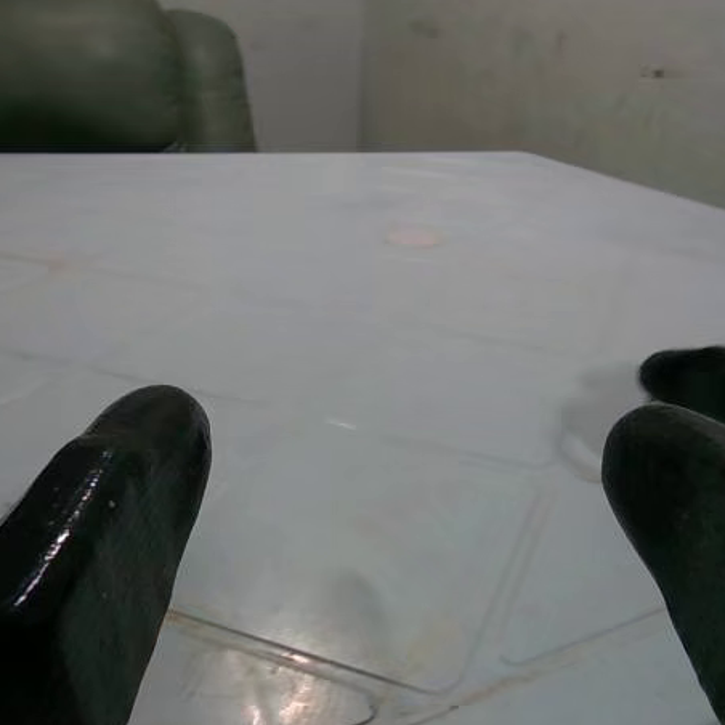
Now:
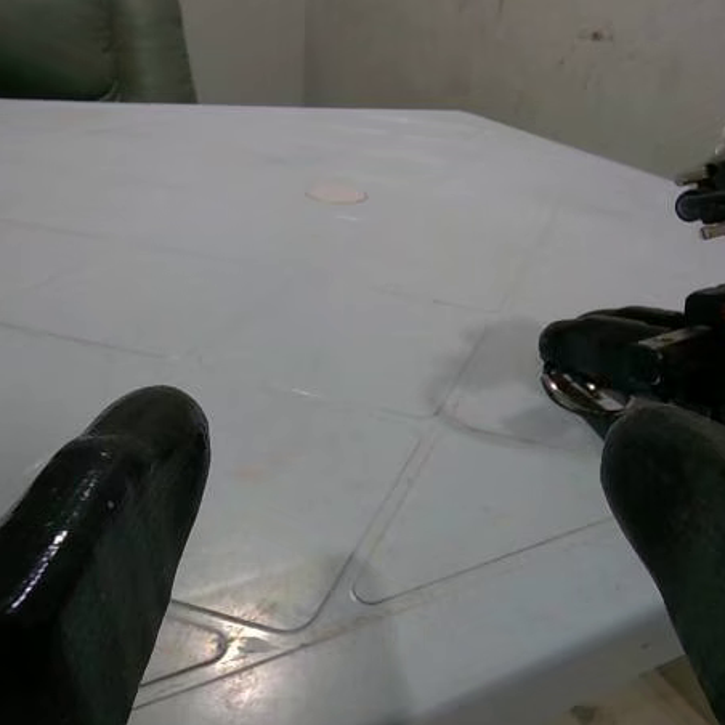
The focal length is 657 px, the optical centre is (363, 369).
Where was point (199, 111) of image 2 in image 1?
[269, 159]
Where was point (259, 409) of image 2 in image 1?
[372, 459]
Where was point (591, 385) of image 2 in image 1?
hidden
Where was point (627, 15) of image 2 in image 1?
[691, 52]
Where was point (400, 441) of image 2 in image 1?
[517, 492]
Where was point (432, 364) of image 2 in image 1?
[537, 412]
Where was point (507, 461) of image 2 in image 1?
hidden
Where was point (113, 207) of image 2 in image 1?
[202, 256]
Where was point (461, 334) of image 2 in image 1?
[561, 380]
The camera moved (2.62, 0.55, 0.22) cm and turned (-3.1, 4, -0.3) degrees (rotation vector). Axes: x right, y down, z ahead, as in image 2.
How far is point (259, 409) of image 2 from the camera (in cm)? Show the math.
Same point in image 1: (372, 459)
Lens distortion: small
Without the rotation = (372, 459) rotated by (3.1, -4, 0.3) degrees = (326, 423)
Parallax in x = 326 − 259 = 67 px
Pixels from centre = 326 − 363 = -37 px
Depth = (focal length × move right − pixels from centre × move ahead) / parallax = (657 × 2.62 − (-37) × 0.22) / 67 = (1721.34 − (-8.14)) / 67 = 1729.48 / 67 = 25.8 cm
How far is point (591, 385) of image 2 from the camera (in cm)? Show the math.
Same point in image 1: hidden, so can't triangulate
Estimated depth ≈ 28.3 cm
